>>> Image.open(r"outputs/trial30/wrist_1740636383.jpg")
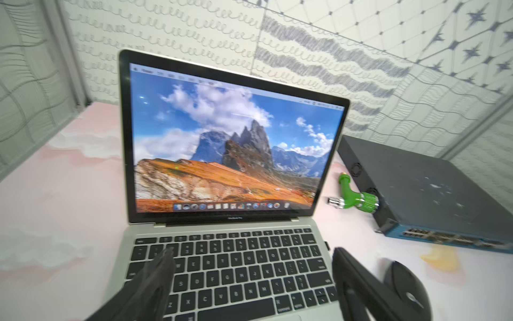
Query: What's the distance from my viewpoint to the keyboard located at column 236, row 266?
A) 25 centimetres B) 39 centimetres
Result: A) 25 centimetres
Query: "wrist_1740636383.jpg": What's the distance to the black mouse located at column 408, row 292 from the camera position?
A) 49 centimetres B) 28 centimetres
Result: B) 28 centimetres
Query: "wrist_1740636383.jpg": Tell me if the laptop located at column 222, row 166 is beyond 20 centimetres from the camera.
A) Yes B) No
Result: A) Yes
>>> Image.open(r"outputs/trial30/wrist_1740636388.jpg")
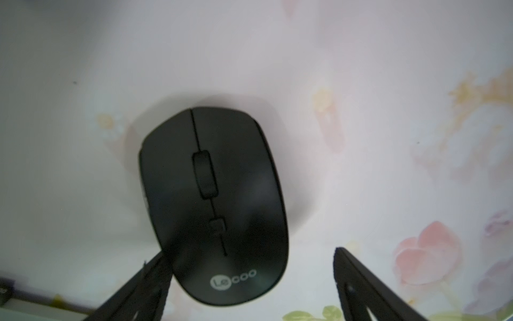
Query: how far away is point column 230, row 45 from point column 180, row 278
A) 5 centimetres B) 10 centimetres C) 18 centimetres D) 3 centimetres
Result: B) 10 centimetres
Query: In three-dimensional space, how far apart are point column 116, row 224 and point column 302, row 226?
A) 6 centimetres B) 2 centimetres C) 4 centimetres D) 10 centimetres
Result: D) 10 centimetres
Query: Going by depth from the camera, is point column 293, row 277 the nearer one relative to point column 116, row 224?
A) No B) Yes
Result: A) No
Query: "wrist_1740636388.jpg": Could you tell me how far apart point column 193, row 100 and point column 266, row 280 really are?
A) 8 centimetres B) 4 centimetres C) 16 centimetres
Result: A) 8 centimetres
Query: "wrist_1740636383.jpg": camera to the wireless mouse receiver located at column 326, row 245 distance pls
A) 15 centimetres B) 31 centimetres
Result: B) 31 centimetres
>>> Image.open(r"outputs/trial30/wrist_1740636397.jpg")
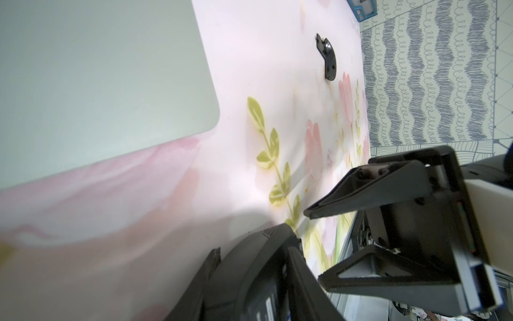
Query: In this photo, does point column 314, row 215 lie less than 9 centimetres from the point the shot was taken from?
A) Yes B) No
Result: B) No
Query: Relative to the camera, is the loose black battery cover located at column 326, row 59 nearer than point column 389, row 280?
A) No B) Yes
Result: A) No
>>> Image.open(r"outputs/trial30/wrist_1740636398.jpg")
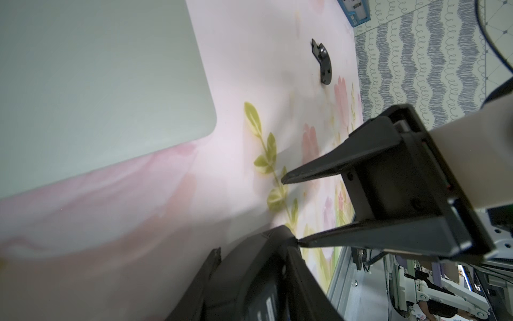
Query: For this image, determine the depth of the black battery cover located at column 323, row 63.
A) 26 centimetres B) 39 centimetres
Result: A) 26 centimetres
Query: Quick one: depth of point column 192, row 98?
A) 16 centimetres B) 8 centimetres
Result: B) 8 centimetres
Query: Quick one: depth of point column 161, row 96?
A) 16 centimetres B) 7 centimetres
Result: B) 7 centimetres
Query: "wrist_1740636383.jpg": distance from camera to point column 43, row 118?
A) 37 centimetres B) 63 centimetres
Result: A) 37 centimetres
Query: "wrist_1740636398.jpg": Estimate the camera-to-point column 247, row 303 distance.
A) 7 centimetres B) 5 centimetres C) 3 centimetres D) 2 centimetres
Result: A) 7 centimetres
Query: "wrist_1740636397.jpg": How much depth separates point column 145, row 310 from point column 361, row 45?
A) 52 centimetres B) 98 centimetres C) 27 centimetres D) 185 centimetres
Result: A) 52 centimetres
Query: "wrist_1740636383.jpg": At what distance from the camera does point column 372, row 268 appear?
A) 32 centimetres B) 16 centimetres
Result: A) 32 centimetres
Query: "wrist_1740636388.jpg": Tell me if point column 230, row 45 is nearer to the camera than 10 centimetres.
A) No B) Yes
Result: B) Yes
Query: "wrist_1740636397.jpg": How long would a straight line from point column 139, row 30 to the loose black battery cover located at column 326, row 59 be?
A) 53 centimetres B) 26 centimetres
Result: B) 26 centimetres
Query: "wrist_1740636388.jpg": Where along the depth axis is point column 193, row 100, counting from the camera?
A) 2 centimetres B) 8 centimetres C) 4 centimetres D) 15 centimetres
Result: B) 8 centimetres
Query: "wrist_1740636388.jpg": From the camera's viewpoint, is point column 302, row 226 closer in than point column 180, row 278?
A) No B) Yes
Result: A) No
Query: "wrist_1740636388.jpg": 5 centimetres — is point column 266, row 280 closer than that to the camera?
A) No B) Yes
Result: A) No
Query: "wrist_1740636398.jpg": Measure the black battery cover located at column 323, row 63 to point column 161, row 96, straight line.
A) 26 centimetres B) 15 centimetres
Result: A) 26 centimetres
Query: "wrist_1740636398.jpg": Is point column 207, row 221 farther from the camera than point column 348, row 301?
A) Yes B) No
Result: B) No
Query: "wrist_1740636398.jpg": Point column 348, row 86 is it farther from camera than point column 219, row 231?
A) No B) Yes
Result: B) Yes
